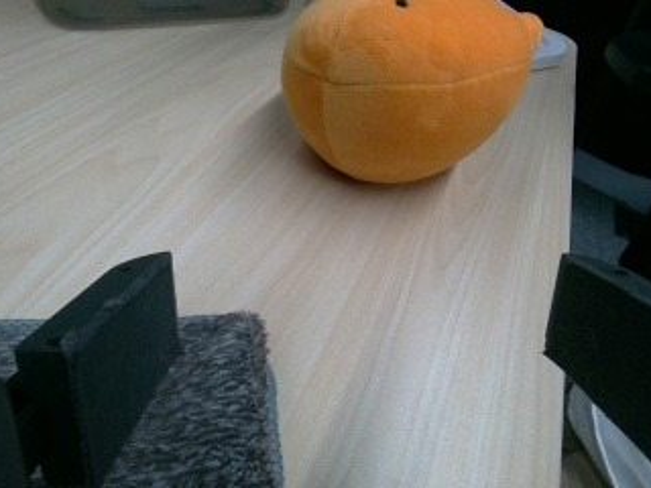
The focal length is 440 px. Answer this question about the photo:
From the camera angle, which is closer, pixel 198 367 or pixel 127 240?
pixel 198 367

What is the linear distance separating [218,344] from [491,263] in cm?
15.8

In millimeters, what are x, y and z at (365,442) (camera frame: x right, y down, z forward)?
(15, 75, 166)

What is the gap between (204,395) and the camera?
5.46 inches

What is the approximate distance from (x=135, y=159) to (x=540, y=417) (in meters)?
0.236

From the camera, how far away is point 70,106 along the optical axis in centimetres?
25.9

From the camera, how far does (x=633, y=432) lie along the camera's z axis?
0.075 m

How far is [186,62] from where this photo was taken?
0.315 meters

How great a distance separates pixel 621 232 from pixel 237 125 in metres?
1.476

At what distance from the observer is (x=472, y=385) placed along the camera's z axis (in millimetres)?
191

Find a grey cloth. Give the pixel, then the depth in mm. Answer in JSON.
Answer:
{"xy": [200, 407], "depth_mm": 136}

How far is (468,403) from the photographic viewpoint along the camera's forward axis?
0.185 m

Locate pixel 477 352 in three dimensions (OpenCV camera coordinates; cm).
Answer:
(7.0, 5.0, 20.3)

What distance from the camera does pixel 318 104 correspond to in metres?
0.210

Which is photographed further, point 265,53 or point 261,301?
point 265,53

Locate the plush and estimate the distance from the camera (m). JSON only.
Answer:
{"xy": [401, 86], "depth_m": 0.197}

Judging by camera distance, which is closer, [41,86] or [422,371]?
[422,371]

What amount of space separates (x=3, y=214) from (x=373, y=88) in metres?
0.179

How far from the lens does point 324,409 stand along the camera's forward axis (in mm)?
172
